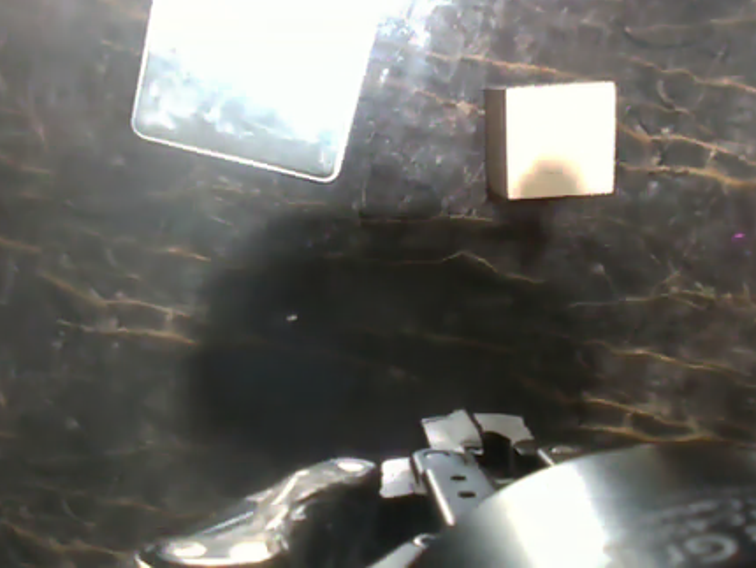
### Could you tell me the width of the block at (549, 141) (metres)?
0.061 m

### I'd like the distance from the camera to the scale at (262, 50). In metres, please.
0.393 m

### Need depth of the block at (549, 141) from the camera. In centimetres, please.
36.2 cm

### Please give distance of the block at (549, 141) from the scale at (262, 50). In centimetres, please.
14.5 cm

